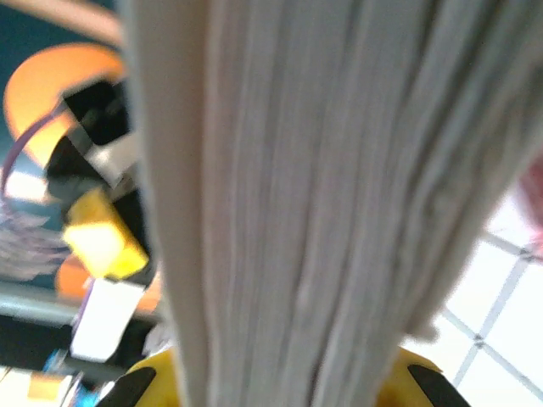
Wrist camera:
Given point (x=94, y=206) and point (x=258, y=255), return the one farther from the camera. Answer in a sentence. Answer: Point (x=94, y=206) is deeper.
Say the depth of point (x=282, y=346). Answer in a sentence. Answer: That's 0.064 m.
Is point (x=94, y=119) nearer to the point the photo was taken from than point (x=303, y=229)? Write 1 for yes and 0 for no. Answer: 0
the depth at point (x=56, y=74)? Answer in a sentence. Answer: I'd say 0.539 m.
